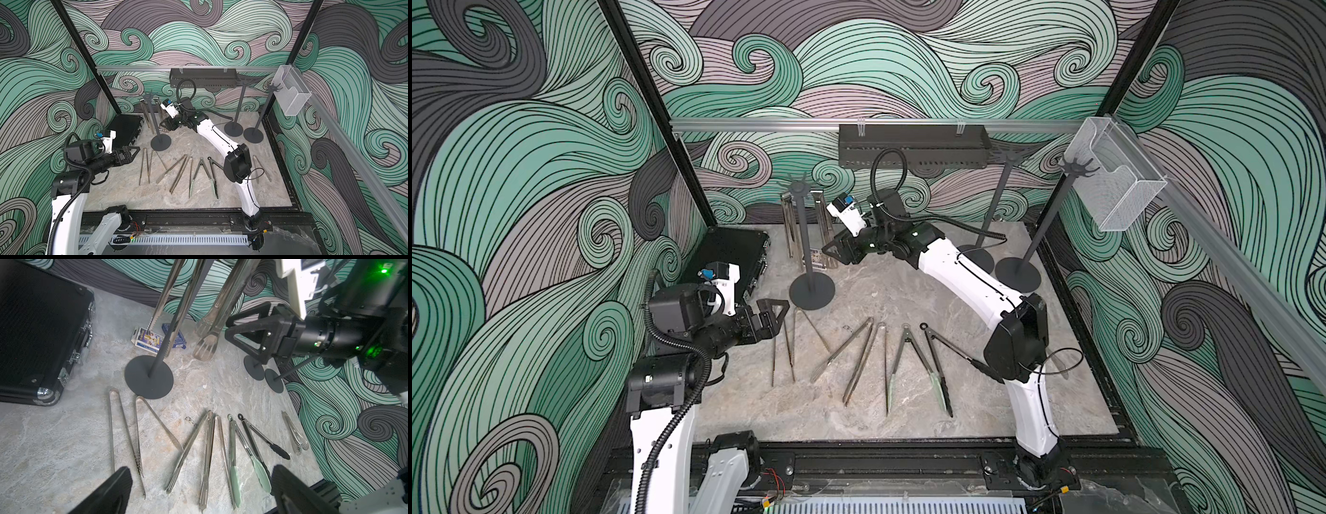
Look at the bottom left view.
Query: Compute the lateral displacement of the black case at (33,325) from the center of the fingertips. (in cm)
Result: Approximately 34.8 cm left.
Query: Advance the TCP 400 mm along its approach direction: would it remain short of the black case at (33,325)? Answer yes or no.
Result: No.
